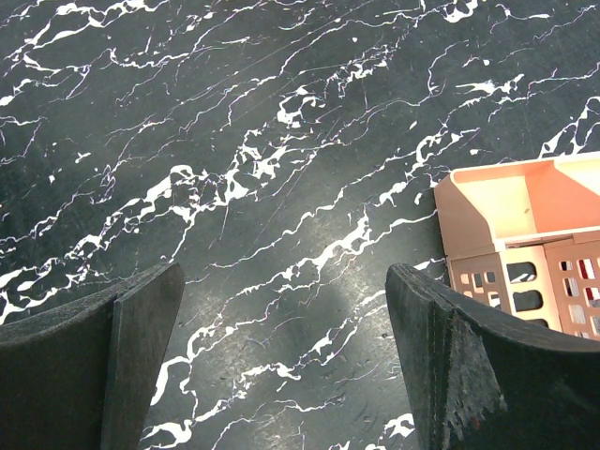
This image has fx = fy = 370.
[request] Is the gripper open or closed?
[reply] It is open.
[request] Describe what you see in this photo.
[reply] A black surface with a white marble-like vein pattern fills most of the view. A peach-orange plastic basket or bin with square holes in its side sits at the right edge, partly out of frame. Two dark gripper fingers reach in from the bottom left and bottom right, with nothing held between them.
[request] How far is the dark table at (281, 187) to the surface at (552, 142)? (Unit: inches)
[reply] about 9.8 inches
